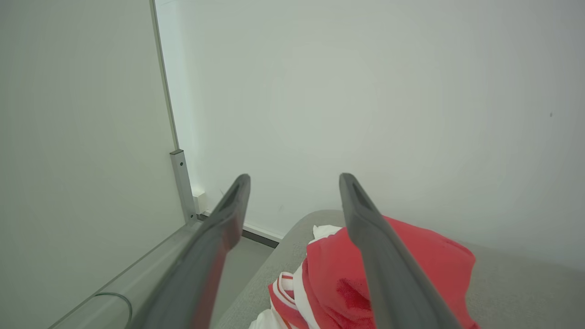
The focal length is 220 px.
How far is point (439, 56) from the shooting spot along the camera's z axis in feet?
1.493

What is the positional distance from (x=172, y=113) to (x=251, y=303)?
2.137 ft

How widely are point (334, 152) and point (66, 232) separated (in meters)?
0.703

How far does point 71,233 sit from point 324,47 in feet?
2.554

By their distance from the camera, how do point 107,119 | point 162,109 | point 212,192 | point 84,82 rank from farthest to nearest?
point 212,192 > point 162,109 > point 107,119 > point 84,82

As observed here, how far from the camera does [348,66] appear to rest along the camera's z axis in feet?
1.754

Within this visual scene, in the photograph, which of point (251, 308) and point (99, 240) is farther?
point (99, 240)

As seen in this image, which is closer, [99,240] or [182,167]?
[99,240]

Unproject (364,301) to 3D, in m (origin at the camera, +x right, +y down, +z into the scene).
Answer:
(0.070, 0.122, 0.209)

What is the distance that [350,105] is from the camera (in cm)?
56.1

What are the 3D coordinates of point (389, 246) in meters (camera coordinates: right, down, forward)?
(0.031, 0.023, 0.069)

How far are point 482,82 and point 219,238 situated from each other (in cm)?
59.4

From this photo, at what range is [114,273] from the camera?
639 mm

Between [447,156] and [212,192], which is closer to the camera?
[447,156]

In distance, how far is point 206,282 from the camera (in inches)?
2.51

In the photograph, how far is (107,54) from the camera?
1.697ft

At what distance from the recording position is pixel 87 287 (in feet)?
1.880

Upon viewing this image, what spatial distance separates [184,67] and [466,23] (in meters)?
0.775

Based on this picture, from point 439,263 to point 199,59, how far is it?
0.800 metres

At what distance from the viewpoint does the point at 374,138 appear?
0.562m

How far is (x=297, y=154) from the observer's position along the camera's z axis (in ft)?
2.177

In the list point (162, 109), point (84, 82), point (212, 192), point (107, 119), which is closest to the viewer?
point (84, 82)

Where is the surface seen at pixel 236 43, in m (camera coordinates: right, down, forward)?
(-0.162, -0.383, 0.632)
